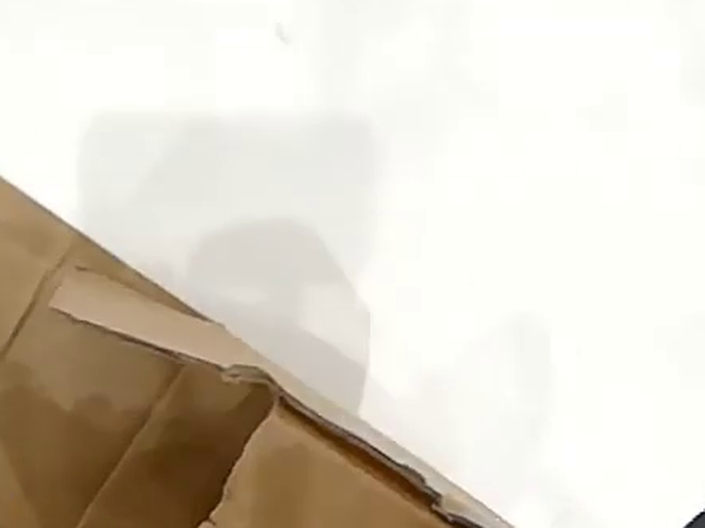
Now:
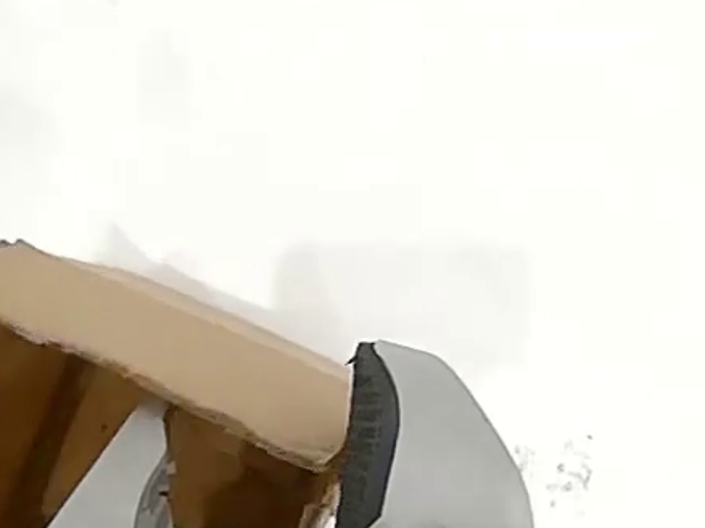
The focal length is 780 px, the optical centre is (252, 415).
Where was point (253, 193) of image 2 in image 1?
[422, 278]
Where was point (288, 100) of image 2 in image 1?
[471, 175]
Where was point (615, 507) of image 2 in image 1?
out of view
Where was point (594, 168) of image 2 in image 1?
out of view
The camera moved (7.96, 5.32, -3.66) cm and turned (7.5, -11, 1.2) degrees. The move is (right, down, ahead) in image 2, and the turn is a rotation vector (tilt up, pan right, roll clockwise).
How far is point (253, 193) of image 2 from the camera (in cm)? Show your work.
In image 1: (422, 278)
Lens distortion: small
Without the rotation = (422, 278) rotated by (-7.5, 11, -1.2) degrees = (582, 371)
Shift in x = 582 - 253 = 329 px
Pixels from centre = 582 - 252 = 330 px
Depth = (focal length × move right - pixels from centre × move ahead) / shift = (780 × 7.96 - 330 × (-3.66)) / 329 = (6208.8 - (-1207.8)) / 329 = 7416.6 / 329 = 22.5 cm
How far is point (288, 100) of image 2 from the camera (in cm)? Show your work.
In image 1: (471, 175)
Lens distortion: too large to triangulate
Estimated depth ≈ 21.9 cm
